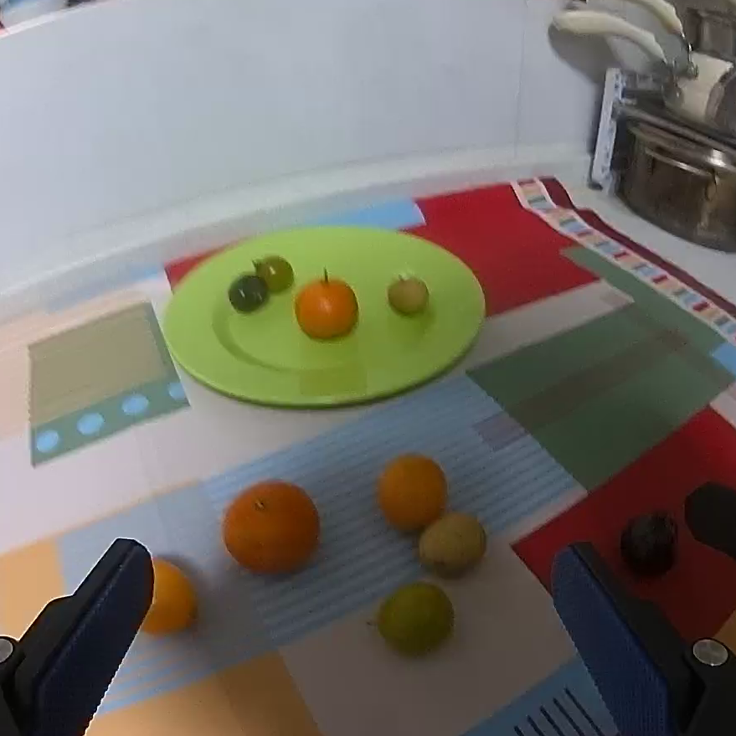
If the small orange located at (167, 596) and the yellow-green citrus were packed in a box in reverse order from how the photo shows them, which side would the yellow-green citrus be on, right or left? left
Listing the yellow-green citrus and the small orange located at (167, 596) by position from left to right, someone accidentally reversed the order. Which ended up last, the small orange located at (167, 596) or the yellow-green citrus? the small orange
